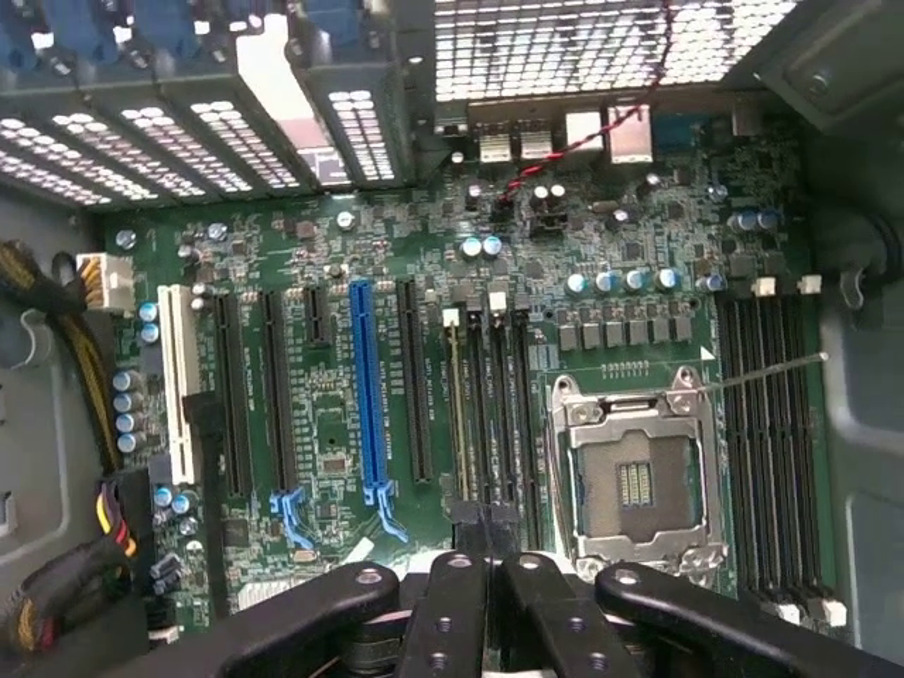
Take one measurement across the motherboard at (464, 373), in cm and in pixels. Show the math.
True size ≈ 31.0 cm
Edges: (120, 392), (806, 355)
Apparent size = √((806 − 120)² + (392 − 355)²) = 687 px
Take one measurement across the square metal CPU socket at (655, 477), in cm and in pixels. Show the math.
True size ≈ 7.4 cm
Edges: (559, 485), (718, 473)
Apparent size = √((718 − 559)² + (485 − 473)²) = 159 px
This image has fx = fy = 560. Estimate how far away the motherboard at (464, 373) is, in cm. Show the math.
Depth = focal length × true size / apparent size = 560 × 31.0 / 687 = 25.3 cm
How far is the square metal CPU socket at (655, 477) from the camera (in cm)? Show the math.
Depth = focal length × true size / apparent size = 560 × 7.4 / 159 = 26.1 cm
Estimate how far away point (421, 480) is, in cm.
24.4
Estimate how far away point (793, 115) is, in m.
0.253
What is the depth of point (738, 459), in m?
0.252
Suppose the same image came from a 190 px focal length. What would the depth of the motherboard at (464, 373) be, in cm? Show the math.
Depth = focal length × true size / apparent size = 190 × 31.0 / 687 = 8.6 cm
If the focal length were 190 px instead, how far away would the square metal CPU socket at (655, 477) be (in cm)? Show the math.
Depth = focal length × true size / apparent size = 190 × 7.4 / 159 = 8.8 cm
